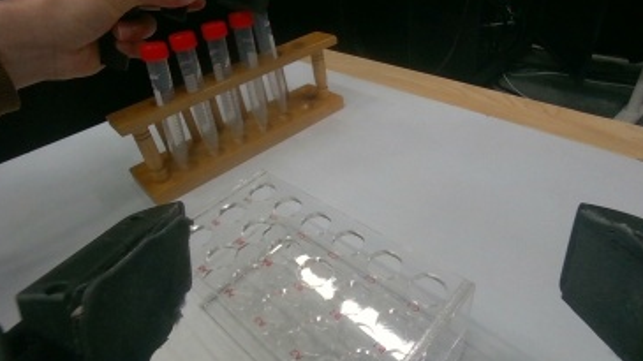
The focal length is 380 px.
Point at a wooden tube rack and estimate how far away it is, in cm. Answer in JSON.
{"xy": [166, 182], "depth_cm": 36.2}
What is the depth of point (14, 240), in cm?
34.4
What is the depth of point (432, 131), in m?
0.40
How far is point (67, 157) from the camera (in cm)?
45.2
